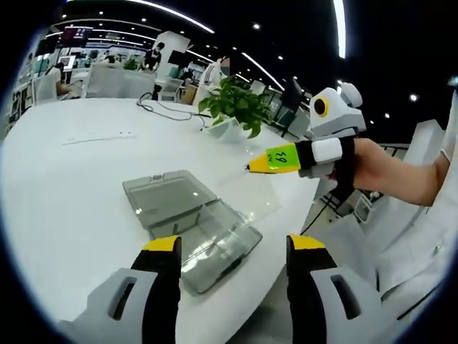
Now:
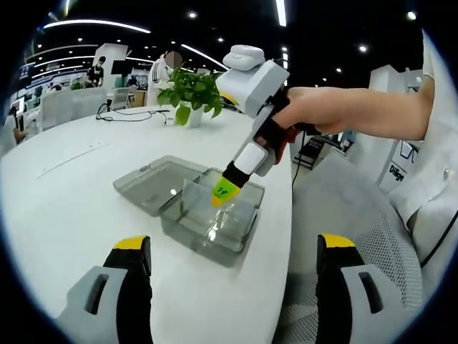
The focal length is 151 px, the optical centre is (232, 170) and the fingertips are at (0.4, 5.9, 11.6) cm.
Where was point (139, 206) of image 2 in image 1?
[136, 214]
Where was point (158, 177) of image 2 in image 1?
[167, 189]
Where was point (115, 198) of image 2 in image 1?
[120, 198]
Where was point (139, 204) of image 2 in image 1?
[137, 213]
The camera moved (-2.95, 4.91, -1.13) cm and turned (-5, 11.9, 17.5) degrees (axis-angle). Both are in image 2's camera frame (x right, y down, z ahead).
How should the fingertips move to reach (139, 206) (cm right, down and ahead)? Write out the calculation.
Match in image 1: (136, 214)
Lens distortion: too large to triangulate
Estimated depth ≈ 18.1 cm
Right of the camera ≈ -13.3 cm
Down from the camera ≈ 5.0 cm
Offset = (right, down, depth) - fingertips = (-13.3, 5.0, 18.1) - (0.4, 5.9, 11.6) = (-13.7, -0.9, 6.5) cm
Is that point where the fingertips would close? no
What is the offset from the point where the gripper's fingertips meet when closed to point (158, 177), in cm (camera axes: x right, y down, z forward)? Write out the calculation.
Match in image 1: (167, 189)
Lens distortion: too large to triangulate
Estimated depth ≈ 26.2 cm
Right of the camera ≈ -14.0 cm
Down from the camera ≈ 1.2 cm
Offset = (right, down, depth) - fingertips = (-14.0, 1.2, 26.2) - (0.4, 5.9, 11.6) = (-14.4, -4.7, 14.6) cm
Is that point where the fingertips would close? no
